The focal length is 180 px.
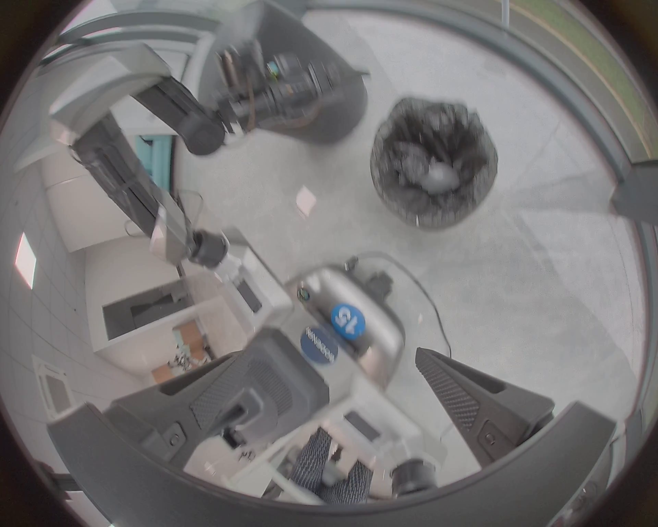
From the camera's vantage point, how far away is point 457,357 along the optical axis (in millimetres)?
520
